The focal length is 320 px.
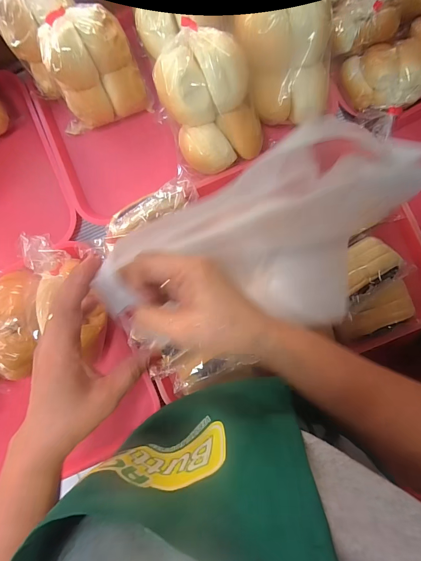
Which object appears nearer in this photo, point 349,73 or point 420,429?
point 420,429

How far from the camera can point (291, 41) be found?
357mm

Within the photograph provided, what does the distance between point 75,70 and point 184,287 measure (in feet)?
1.120

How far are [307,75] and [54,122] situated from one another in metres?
0.371

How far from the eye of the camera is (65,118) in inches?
20.03

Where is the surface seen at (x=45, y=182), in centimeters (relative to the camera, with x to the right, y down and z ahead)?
(-30.4, -18.0, 59.2)

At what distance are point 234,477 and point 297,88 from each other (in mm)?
420

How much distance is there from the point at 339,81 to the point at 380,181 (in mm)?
222

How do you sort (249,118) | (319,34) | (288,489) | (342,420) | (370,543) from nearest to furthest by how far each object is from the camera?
1. (370,543)
2. (288,489)
3. (342,420)
4. (319,34)
5. (249,118)

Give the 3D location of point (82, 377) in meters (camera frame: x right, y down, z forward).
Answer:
(-0.098, 0.074, 0.246)

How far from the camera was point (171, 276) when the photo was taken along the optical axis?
0.751 ft

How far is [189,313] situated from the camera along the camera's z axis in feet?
0.725

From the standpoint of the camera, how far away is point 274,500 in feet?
0.601

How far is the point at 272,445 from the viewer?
21.7 centimetres

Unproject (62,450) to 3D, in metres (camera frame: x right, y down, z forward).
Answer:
(-0.115, 0.133, 0.251)

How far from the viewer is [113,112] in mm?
466

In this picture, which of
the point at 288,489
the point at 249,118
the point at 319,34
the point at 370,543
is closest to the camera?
the point at 370,543

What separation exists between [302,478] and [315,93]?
41.7 cm

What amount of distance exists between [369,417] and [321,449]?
52 millimetres

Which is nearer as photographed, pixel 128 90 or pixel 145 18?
pixel 145 18

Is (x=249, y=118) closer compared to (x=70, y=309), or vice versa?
(x=70, y=309)

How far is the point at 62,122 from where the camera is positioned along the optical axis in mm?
507

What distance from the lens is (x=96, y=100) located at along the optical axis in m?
0.437
